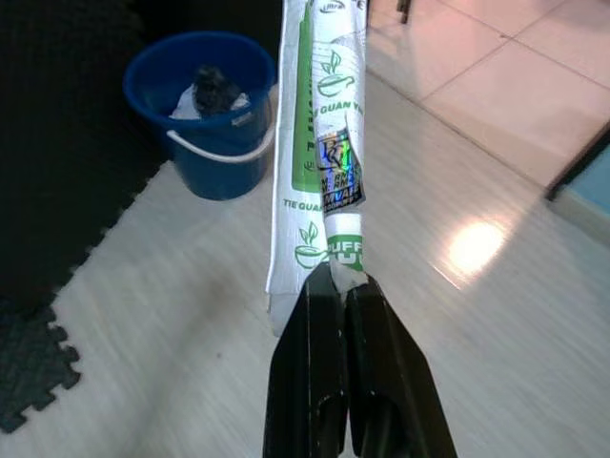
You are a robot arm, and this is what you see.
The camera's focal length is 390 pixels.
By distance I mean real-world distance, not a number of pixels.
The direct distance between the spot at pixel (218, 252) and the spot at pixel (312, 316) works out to 80.1 cm.
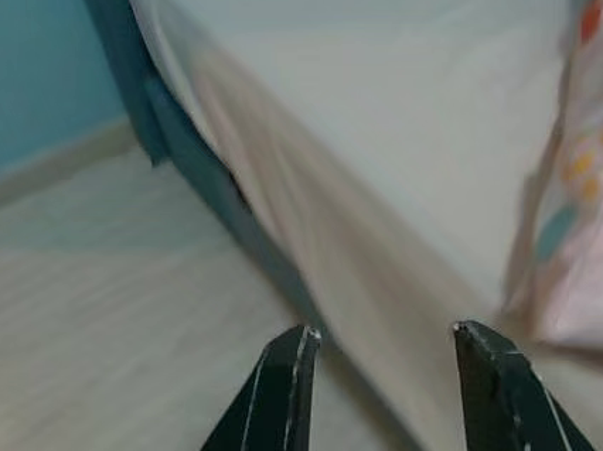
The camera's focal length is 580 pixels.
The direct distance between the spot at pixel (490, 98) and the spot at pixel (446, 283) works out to 21.3 cm.
